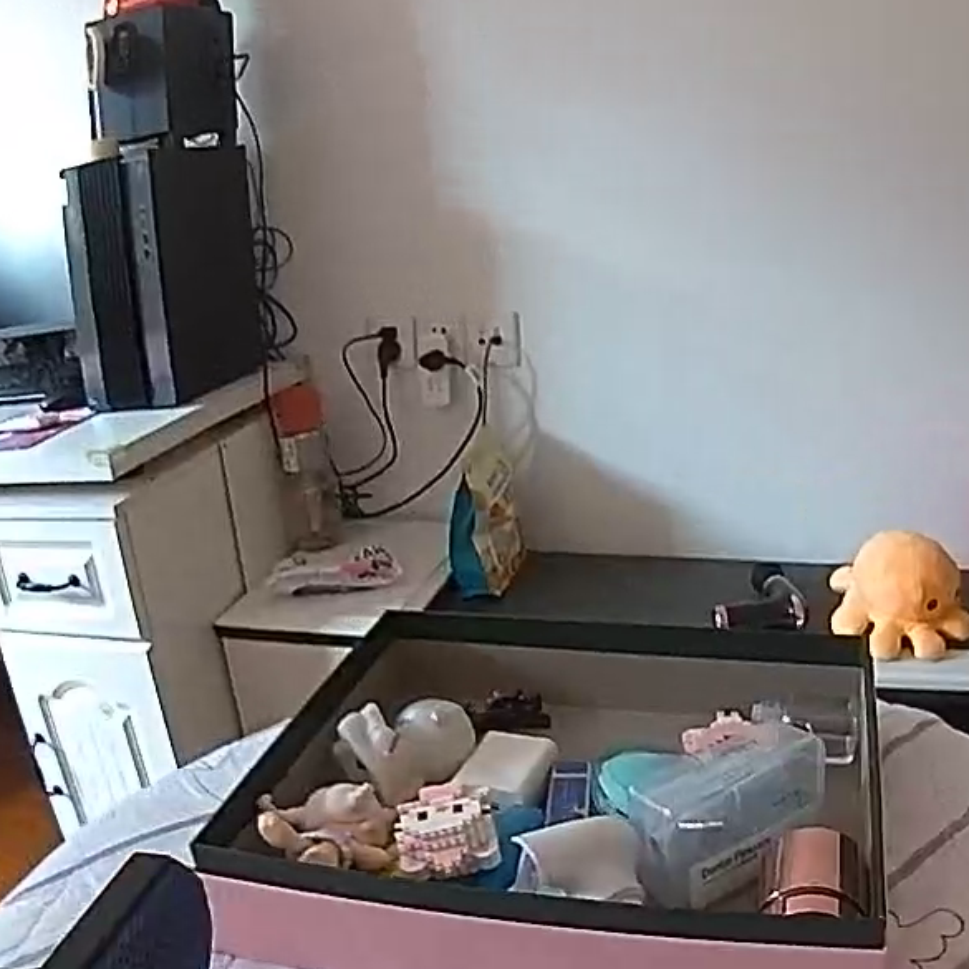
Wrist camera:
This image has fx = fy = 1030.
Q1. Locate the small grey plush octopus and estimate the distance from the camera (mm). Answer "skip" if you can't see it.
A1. skip

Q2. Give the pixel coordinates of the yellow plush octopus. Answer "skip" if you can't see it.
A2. x=901, y=588

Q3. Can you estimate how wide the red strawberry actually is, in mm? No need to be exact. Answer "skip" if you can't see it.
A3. skip

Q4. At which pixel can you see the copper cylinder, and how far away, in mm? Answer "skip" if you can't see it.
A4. x=810, y=870, 379 millimeters

